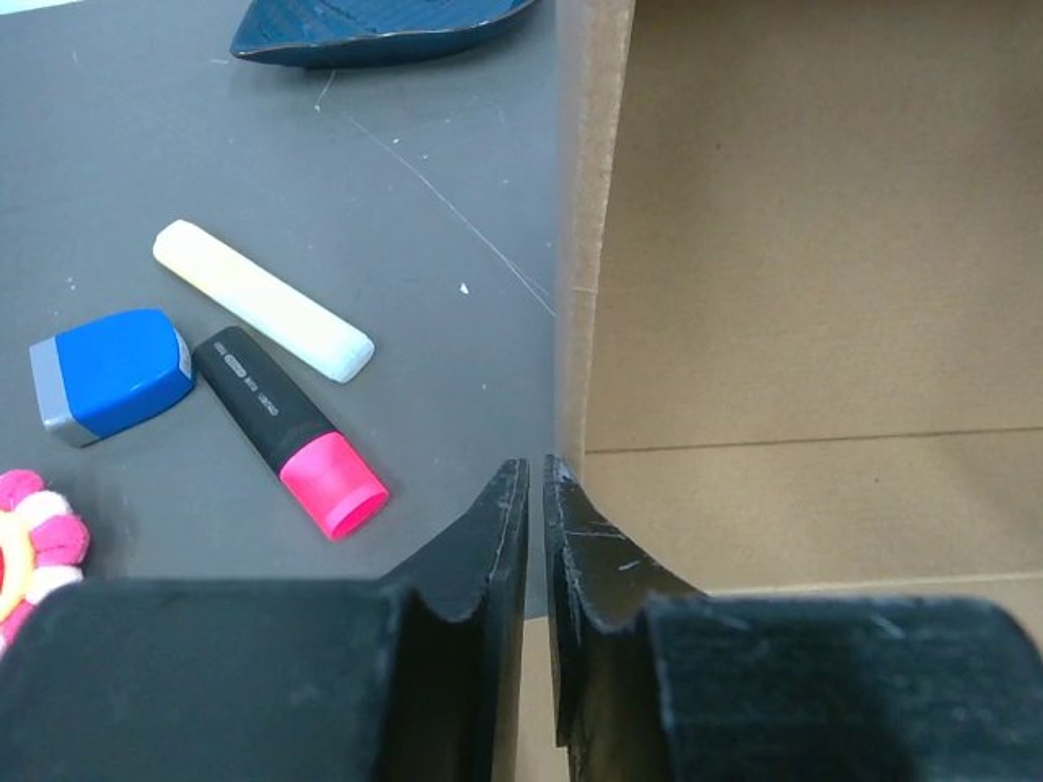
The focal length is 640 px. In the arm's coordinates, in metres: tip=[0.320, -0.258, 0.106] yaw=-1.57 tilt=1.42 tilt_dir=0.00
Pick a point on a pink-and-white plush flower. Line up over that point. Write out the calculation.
Pink-and-white plush flower: at (44, 538)
Spot straight below the gripper: (533, 577)
Error right in the image: about -0.165 m
Error up in the image: about 0.007 m
Image right, in the arm's axes = (cos(yaw), sin(yaw)) = (cos(-1.57), sin(-1.57)) = (0.001, -1.000)
Image up, in the arm's axes = (-sin(yaw), cos(yaw)) = (1.000, 0.001)
Move = error right * image right + error up * image up = -0.165 * (0.001, -1.000) + 0.007 * (1.000, 0.001) = (0.007, 0.165) m
New position = tip + move = (0.320, -0.258) + (0.007, 0.165) = (0.327, -0.093) m
Length of the move = sqrt(0.007^2 + 0.165^2) = 0.165 m
Already lined up (within 0.02 m)? 0.165 >= 0.02, so no
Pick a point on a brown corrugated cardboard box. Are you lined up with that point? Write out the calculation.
Brown corrugated cardboard box: at (802, 318)
Spot straight below the gripper: (533, 577)
Error right in the image: about 0.082 m
Error up in the image: about 0.059 m
Image right, in the arm's axes = (cos(yaw), sin(yaw)) = (cos(-1.57), sin(-1.57)) = (0.001, -1.000)
Image up, in the arm's axes = (-sin(yaw), cos(yaw)) = (1.000, 0.001)
Move = error right * image right + error up * image up = 0.082 * (0.001, -1.000) + 0.059 * (1.000, 0.001) = (0.059, -0.082) m
New position = tip + move = (0.320, -0.258) + (0.059, -0.082) = (0.379, -0.340) m
Length of the move = sqrt(0.059^2 + (-0.082)^2) = 0.101 m
Lined up (within 0.02 m)? 0.101 >= 0.02, so no
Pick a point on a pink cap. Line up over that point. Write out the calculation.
Pink cap: at (328, 476)
Spot straight below the gripper: (533, 577)
Error right in the image: about -0.073 m
Error up in the image: about 0.031 m
Image right, in the arm's axes = (cos(yaw), sin(yaw)) = (cos(-1.57), sin(-1.57)) = (0.001, -1.000)
Image up, in the arm's axes = (-sin(yaw), cos(yaw)) = (1.000, 0.001)
Move = error right * image right + error up * image up = -0.073 * (0.001, -1.000) + 0.031 * (1.000, 0.001) = (0.031, 0.073) m
New position = tip + move = (0.320, -0.258) + (0.031, 0.073) = (0.351, -0.185) m
Length of the move = sqrt(0.031^2 + 0.073^2) = 0.079 m
Already lined up (within 0.02 m)? 0.079 >= 0.02, so no
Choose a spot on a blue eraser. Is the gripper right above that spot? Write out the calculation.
Blue eraser: at (110, 373)
Spot straight below the gripper: (533, 577)
Error right in the image: about -0.164 m
Error up in the image: about 0.071 m
Image right, in the arm's axes = (cos(yaw), sin(yaw)) = (cos(-1.57), sin(-1.57)) = (0.001, -1.000)
Image up, in the arm's axes = (-sin(yaw), cos(yaw)) = (1.000, 0.001)
Move = error right * image right + error up * image up = -0.164 * (0.001, -1.000) + 0.071 * (1.000, 0.001) = (0.071, 0.164) m
New position = tip + move = (0.320, -0.258) + (0.071, 0.164) = (0.391, -0.094) m
Length of the move = sqrt(0.071^2 + 0.164^2) = 0.179 m
Lined up (within 0.02 m)? 0.179 >= 0.02, so no
